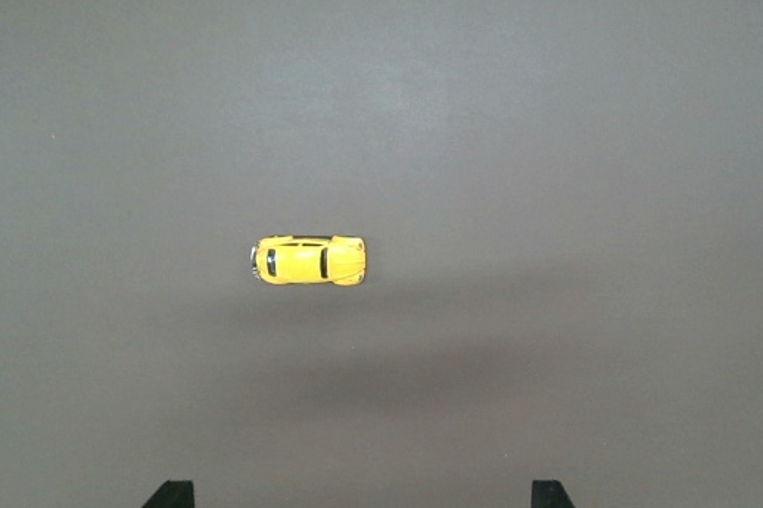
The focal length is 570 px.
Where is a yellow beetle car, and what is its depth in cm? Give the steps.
Location: (283, 259)
Edge pixels: (251, 260), (364, 260)
Apparent size = 364 − 251 = 113 px
Actual size ≈ 10.8 cm
Distance from the camera = focal length × actual size / apparent size = 570 × 10.8 / 113 = 54.5 cm
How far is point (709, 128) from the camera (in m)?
0.555
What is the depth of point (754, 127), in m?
0.556
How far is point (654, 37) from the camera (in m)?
0.539
